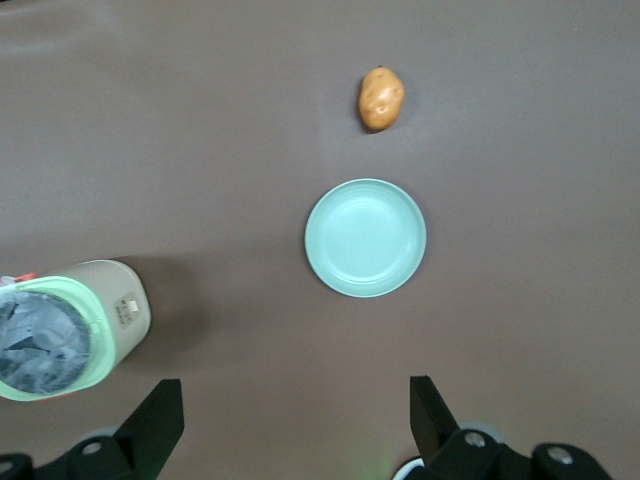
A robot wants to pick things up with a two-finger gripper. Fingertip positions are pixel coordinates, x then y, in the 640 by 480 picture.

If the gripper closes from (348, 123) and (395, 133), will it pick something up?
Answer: No

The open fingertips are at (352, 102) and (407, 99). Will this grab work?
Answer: Yes

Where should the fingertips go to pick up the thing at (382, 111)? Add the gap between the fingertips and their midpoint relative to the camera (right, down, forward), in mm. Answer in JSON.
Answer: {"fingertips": [[353, 94], [406, 106]], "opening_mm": 86, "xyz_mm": [87, -220, 604]}

